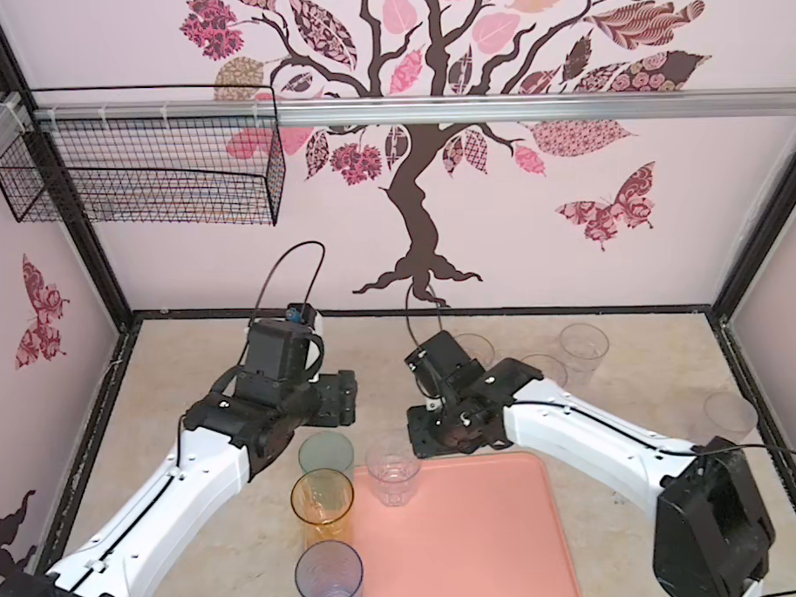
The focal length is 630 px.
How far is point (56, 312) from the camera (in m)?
1.048
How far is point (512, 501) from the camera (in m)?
0.967
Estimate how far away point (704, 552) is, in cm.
50.2
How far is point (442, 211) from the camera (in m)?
1.123
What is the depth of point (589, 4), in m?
0.853
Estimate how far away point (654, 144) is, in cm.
102.8
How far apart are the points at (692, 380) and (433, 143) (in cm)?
62.0
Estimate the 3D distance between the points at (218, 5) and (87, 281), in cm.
55.1
